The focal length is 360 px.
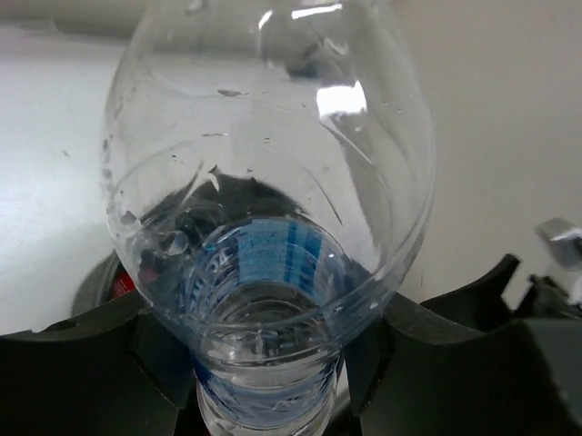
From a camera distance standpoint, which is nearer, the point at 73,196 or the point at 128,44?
the point at 73,196

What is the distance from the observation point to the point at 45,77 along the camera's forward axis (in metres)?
0.474

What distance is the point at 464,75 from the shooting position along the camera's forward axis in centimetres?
67.3

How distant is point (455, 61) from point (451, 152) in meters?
0.174

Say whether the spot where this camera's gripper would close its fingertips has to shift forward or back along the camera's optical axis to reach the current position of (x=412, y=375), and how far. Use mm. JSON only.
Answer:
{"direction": "back", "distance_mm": 92}

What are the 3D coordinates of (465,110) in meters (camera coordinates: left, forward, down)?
(-0.353, 0.690, -0.217)

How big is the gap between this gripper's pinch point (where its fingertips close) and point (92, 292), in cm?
40.1

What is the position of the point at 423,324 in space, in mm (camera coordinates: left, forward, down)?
(-30, 76, 22)

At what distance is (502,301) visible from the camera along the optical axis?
1.309ft

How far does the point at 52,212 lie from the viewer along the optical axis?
450mm

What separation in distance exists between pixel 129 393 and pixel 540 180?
0.753m

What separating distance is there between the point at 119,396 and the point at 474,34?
78.3 centimetres

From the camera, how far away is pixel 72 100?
49.0 centimetres

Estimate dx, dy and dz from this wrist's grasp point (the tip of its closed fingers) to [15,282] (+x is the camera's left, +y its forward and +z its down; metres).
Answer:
(0.309, 0.262, 0.054)

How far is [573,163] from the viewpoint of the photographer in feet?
1.948

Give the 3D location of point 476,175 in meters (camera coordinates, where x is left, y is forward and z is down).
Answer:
(-0.384, 0.710, -0.092)

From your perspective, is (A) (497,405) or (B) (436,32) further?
(B) (436,32)

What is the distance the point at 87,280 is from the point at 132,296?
42.5cm

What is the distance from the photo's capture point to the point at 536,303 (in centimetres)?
33.6

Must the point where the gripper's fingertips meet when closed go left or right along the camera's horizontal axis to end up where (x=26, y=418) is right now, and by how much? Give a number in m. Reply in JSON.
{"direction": "left", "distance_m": 0.032}

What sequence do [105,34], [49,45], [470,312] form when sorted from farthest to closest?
[105,34]
[49,45]
[470,312]

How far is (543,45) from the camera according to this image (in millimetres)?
580

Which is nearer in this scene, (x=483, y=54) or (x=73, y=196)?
(x=73, y=196)

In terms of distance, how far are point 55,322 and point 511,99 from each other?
0.791 metres

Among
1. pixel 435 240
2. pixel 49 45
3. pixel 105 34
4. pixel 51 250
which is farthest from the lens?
pixel 435 240

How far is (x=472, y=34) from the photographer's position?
0.645m

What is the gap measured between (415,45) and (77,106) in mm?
632
